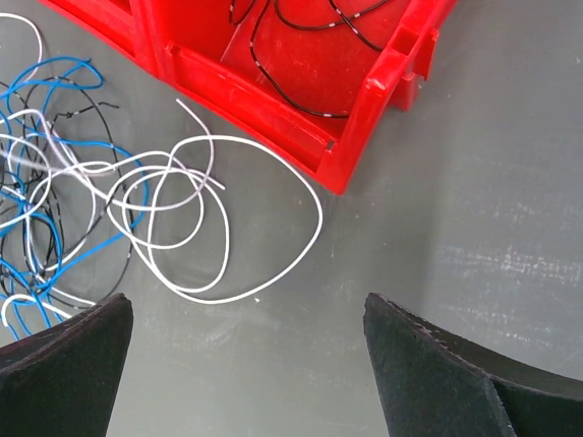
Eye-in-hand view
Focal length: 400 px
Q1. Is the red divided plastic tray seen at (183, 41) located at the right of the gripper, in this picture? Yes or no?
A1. No.

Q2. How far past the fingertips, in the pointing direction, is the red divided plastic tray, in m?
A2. 0.128m in the pointing direction.

